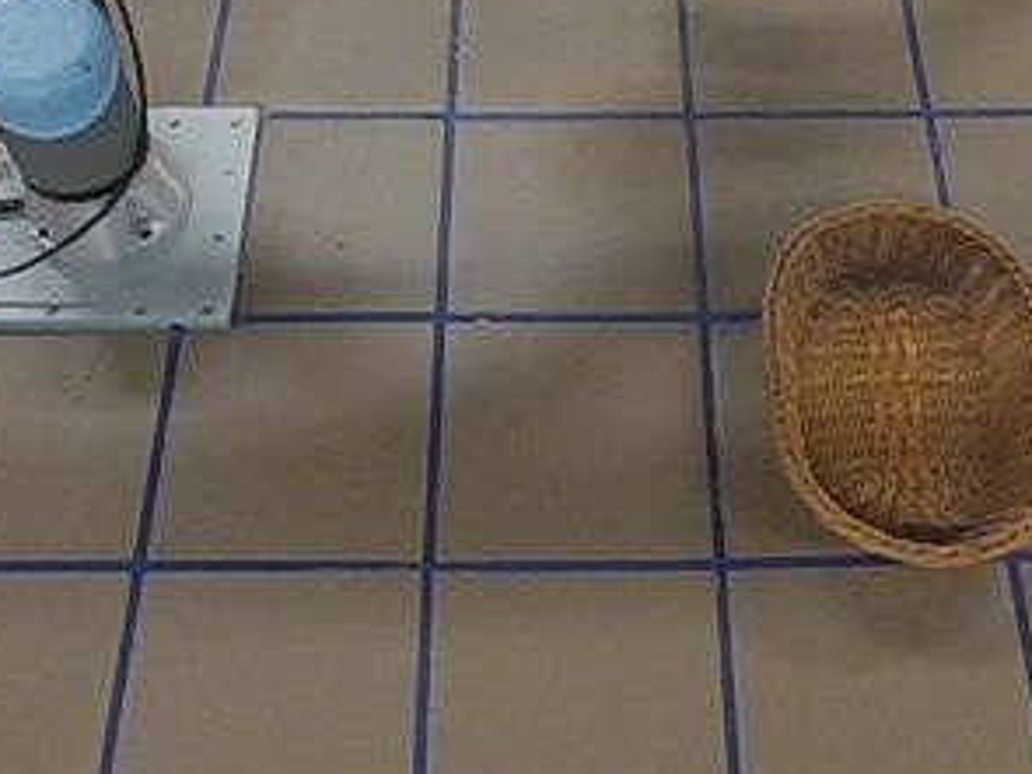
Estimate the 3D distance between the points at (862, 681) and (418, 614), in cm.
35.5
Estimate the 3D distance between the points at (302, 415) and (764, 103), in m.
0.560
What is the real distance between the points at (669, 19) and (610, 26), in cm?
6.4
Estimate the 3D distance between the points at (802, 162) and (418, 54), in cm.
41.3
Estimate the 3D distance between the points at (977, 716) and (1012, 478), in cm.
19.5
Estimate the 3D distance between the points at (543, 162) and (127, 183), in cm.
39.0
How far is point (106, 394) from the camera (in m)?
1.146
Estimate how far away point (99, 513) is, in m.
1.088
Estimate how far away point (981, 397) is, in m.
1.118
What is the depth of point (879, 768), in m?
0.979
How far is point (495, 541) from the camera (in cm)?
107.5
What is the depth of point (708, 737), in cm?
99.3
